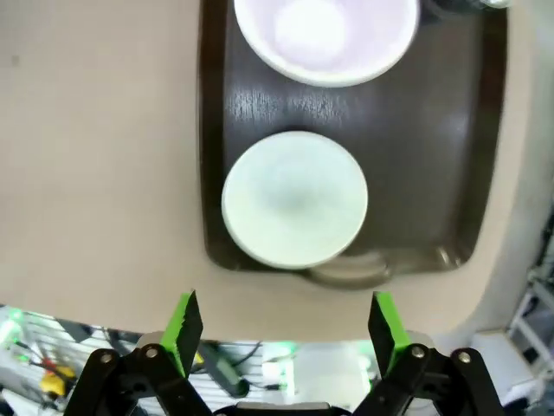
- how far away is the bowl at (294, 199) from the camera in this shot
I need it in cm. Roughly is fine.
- About 29 centimetres from the camera.
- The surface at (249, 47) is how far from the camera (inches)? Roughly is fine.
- Approximately 10 inches.
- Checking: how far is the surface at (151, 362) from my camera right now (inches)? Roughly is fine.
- Approximately 4 inches.
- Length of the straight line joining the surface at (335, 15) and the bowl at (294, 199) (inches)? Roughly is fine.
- I get 7 inches.
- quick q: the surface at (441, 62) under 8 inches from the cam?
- No
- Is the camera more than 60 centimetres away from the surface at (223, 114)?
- No
